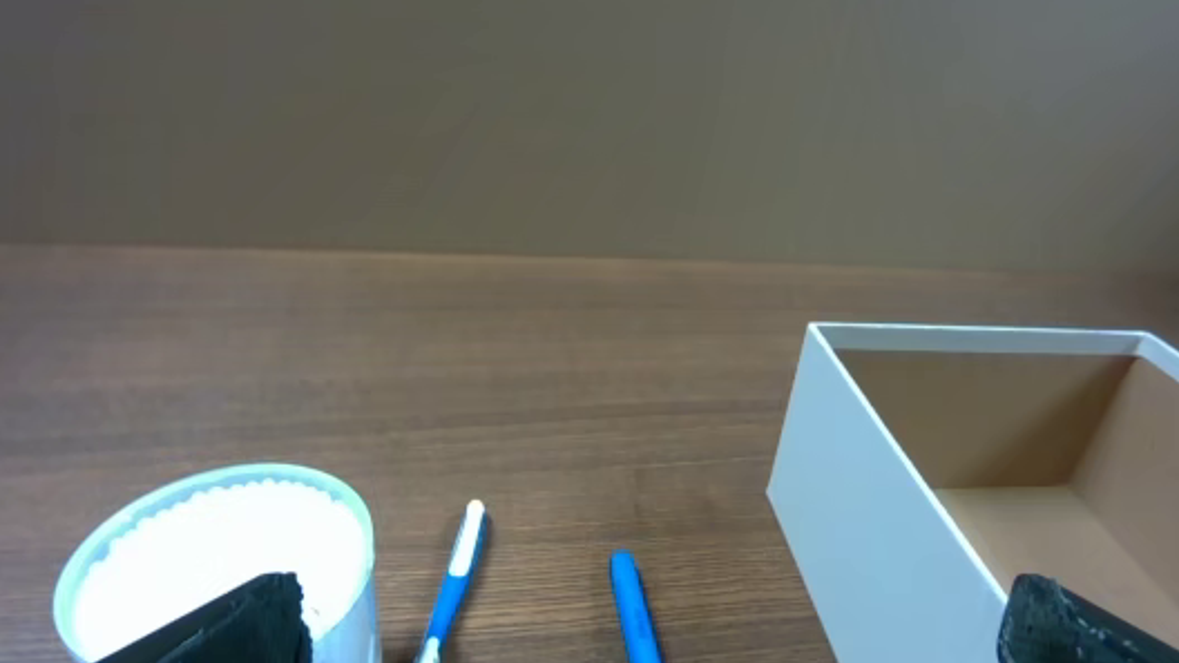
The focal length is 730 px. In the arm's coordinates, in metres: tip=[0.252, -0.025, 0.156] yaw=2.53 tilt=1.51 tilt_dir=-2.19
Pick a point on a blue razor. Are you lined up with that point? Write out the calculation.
Blue razor: pixel (644, 648)
Where the gripper would land if lowered vertically: below the image
Error right in the image ≈ 0.013 m
Error up in the image ≈ 0.118 m
Image right, in the arm's axes = (cos(yaw), sin(yaw)) = (cos(2.53), sin(2.53)) = (-0.819, 0.574)
Image up, in the arm's axes = (-sin(yaw), cos(yaw)) = (-0.574, -0.819)
Move = error right × image right + error up × image up = 0.013 × (-0.819, 0.574) + 0.118 × (-0.574, -0.819) = (-0.078, -0.089) m
Target = tip + move = (0.252, -0.025) + (-0.078, -0.089) = (0.174, -0.114) m
Length of the move = √((-0.078)² + (-0.089)²) = 0.118 m
Lined up (within 0.02 m)? 0.118 ≥ 0.02, so no
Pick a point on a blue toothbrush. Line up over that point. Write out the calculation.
Blue toothbrush: pixel (438, 635)
Where the gripper would land if lowered vertically: below the image
Error right in the image ≈ -0.066 m
Error up in the image ≈ 0.120 m
Image right, in the arm's axes = (cos(yaw), sin(yaw)) = (cos(2.53), sin(2.53)) = (-0.819, 0.574)
Image up, in the arm's axes = (-sin(yaw), cos(yaw)) = (-0.574, -0.819)
Move = error right × image right + error up × image up = -0.066 × (-0.819, 0.574) + 0.120 × (-0.574, -0.819) = (-0.015, -0.136) m
Target = tip + move = (0.252, -0.025) + (-0.015, -0.136) = (0.237, -0.161) m
Length of the move = √((-0.015)² + (-0.136)²) = 0.137 m
Lined up before the move (within 0.02 m)? 0.137 ≥ 0.02, so no
